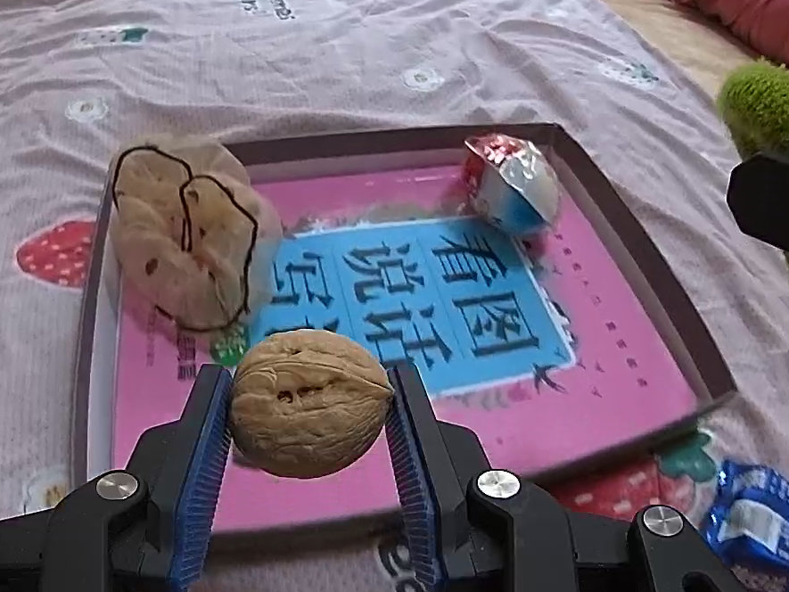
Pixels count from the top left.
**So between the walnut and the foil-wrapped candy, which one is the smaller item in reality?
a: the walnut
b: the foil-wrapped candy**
a

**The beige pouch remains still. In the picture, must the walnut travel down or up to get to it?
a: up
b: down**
a

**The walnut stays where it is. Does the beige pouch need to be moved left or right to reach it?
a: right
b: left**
a

